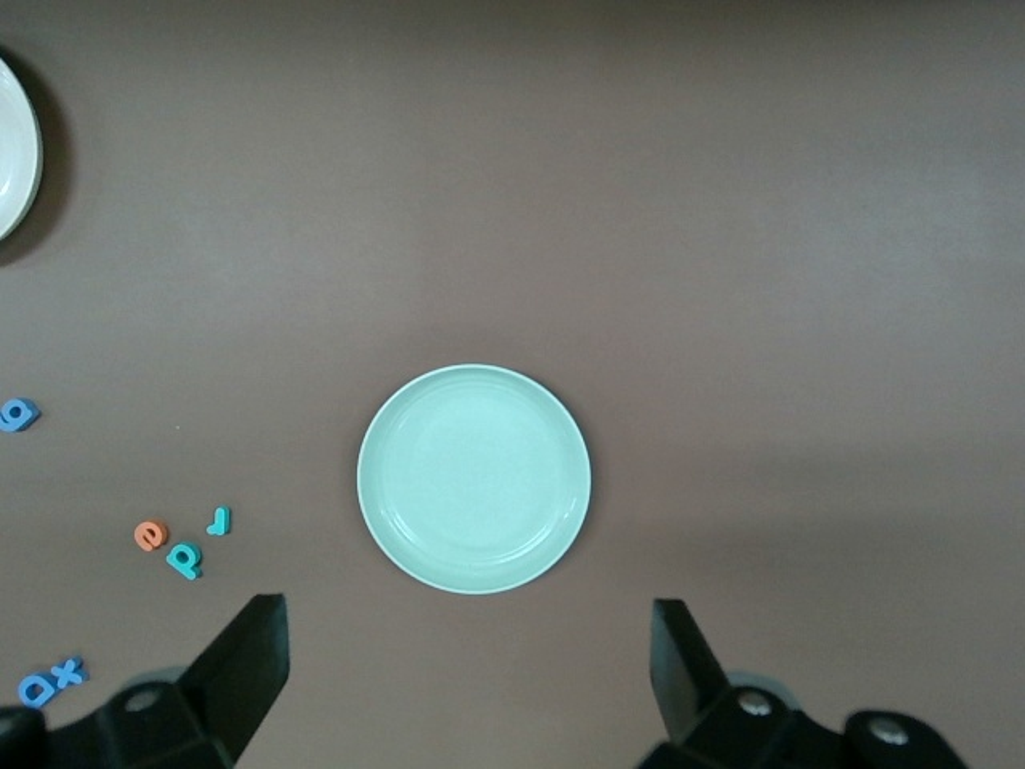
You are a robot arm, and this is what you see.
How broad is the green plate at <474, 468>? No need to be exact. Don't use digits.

eight inches

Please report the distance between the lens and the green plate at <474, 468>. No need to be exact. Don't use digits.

twenty-one inches

